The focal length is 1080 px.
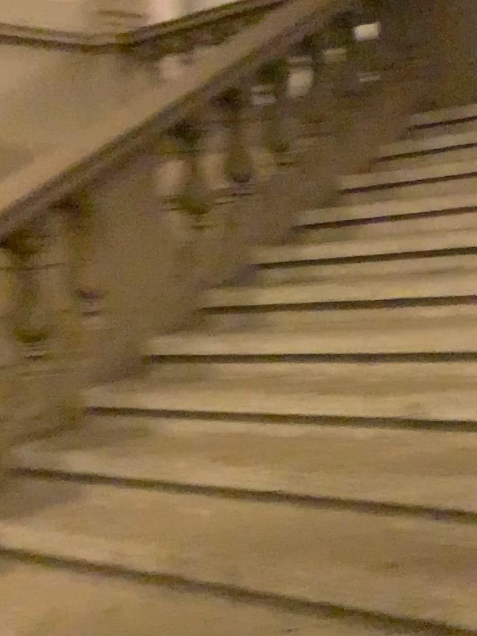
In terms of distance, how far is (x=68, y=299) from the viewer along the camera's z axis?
4.08 meters

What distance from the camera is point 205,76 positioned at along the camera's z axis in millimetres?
4659

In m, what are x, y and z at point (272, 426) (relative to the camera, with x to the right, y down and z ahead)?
(0.10, 0.33, 3.26)

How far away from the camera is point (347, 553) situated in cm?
257

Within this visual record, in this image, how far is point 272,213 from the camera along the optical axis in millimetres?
4780

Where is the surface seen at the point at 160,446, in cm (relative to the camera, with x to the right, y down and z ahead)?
(-25, 40, 337)

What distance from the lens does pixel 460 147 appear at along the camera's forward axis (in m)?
4.79

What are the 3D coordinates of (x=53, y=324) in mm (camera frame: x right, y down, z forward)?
(-681, 27, 4001)

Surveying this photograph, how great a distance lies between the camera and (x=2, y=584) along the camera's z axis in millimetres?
2948

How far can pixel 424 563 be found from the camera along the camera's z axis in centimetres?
243

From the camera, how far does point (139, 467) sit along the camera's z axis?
10.8 feet

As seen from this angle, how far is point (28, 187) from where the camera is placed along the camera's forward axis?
3.84m
